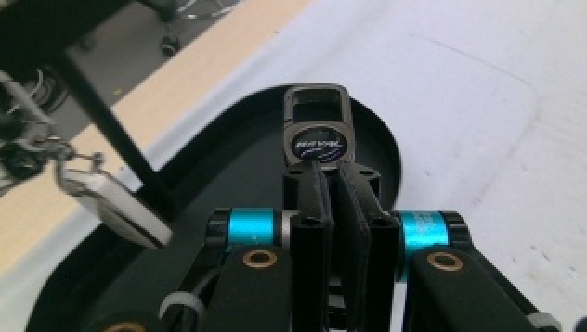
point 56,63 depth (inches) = 6.7
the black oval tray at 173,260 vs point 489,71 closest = black oval tray at 173,260
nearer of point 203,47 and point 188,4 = point 203,47
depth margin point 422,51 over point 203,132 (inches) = 2.4
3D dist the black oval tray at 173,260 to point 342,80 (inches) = 8.2
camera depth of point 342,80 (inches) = 14.3
